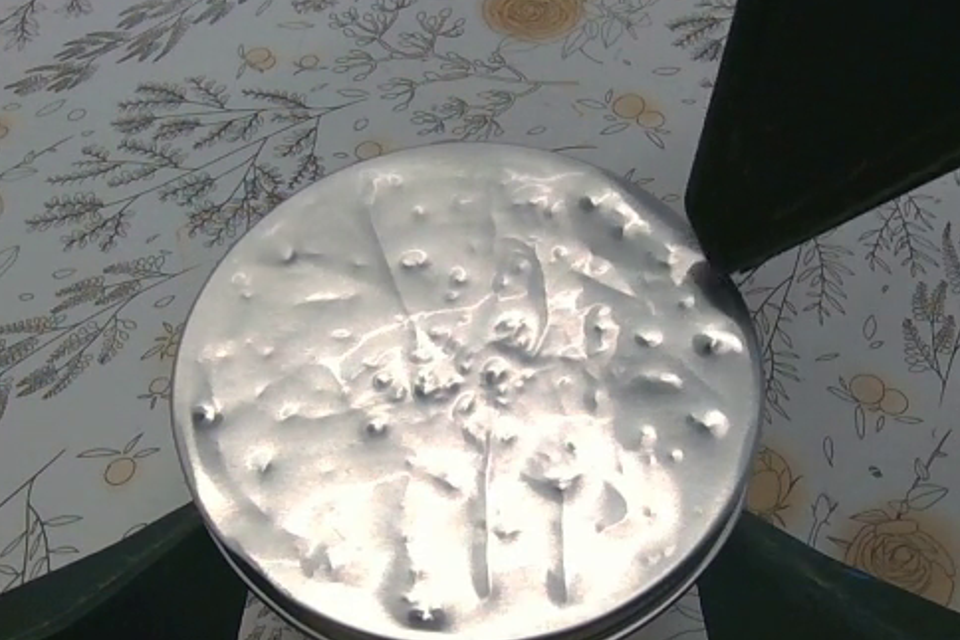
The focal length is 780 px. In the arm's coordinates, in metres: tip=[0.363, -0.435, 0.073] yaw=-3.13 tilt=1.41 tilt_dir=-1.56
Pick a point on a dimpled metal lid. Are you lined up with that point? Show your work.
Dimpled metal lid: pixel (467, 395)
Going straight down, the gripper lands at: (473, 511)
Gap right in the image ≈ 0.000 m
Gap up in the image ≈ -0.004 m
Image right, in the arm's axes = (cos(yaw), sin(yaw)) = (cos(-3.13), sin(-3.13)) = (-1.000, -0.012)
Image up, in the arm's axes = (-sin(yaw), cos(yaw)) = (0.012, -1.000)
Move = gap right · image right + gap up · image up = 0.000 · (-1.000, -0.012) + (-0.004) · (0.012, -1.000) = (0.000, 0.004) m
New position = tip + move = (0.363, -0.435) + (0.000, 0.004) = (0.363, -0.431) m
Distance to move = √(0.000² + 0.004²) = 0.004 m
Lined up (within 0.02 m)? 0.004 < 0.02, so yes
